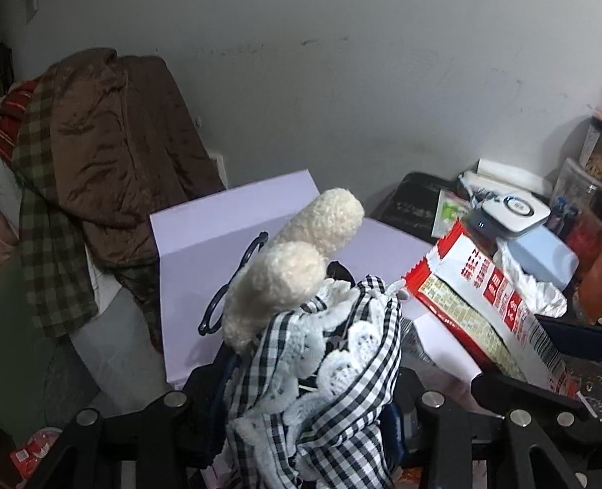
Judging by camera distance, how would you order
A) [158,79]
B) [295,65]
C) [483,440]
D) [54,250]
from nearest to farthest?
[483,440] < [54,250] < [295,65] < [158,79]

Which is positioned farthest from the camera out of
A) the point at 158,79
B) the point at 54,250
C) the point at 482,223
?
the point at 158,79

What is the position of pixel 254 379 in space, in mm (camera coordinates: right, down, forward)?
(-11, 31, 66)

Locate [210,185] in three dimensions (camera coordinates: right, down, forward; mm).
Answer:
(-209, -137, 685)

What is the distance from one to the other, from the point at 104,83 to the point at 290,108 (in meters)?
0.36

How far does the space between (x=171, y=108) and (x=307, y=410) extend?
656mm

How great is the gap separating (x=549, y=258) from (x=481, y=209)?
101 mm

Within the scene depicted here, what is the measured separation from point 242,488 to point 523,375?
0.12 m

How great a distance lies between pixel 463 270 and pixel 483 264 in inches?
0.64

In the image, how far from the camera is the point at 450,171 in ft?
1.48

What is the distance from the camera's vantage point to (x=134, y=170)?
506 mm

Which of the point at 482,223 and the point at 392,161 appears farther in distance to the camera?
the point at 392,161

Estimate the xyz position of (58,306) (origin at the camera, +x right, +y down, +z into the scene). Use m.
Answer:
(-0.409, 0.098, 0.395)

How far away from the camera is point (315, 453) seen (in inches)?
2.51

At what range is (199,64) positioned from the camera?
22.40 inches

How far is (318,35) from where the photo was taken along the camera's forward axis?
16.73 inches

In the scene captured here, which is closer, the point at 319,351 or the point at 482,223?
the point at 319,351

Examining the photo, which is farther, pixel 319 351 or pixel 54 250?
pixel 54 250

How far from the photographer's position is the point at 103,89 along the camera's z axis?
0.42m

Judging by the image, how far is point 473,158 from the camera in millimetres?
417

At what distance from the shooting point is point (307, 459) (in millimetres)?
63

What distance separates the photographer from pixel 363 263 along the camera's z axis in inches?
9.29

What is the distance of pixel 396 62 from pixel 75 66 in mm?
557
